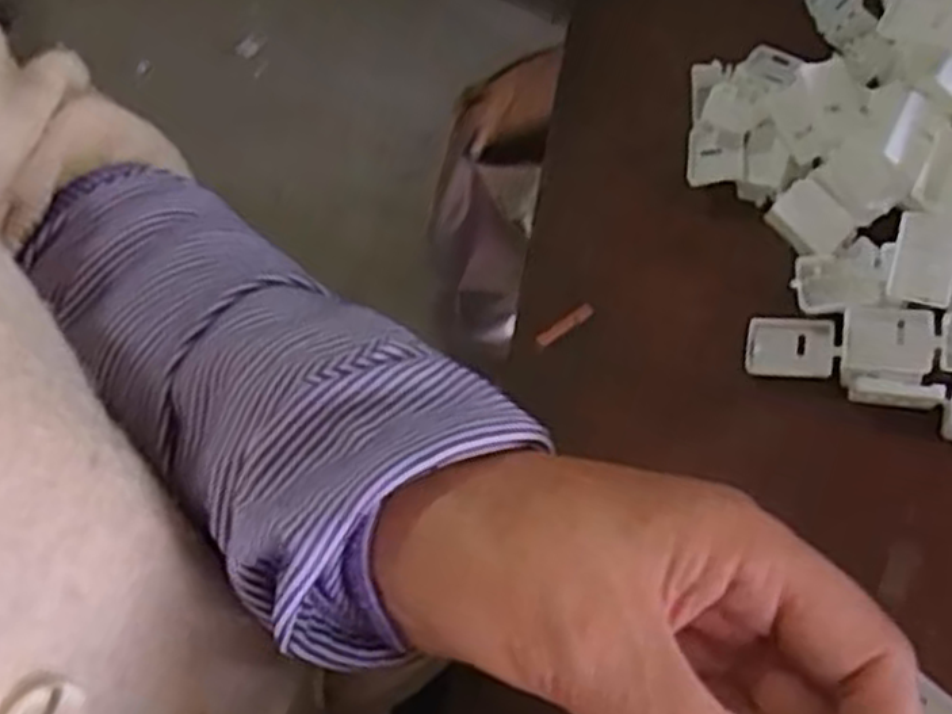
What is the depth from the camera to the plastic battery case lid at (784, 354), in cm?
33.2
